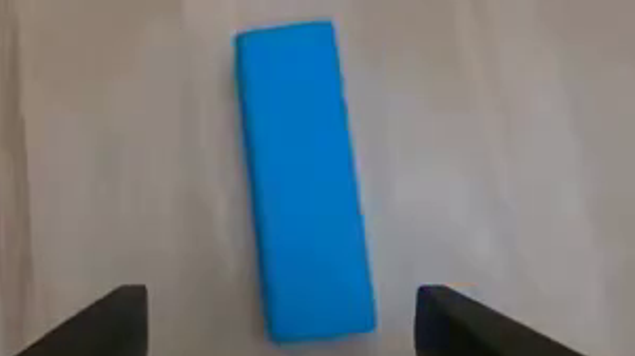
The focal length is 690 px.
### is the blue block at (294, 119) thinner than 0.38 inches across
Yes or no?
No

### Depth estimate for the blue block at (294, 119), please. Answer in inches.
6.4

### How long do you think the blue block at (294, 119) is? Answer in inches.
2.9

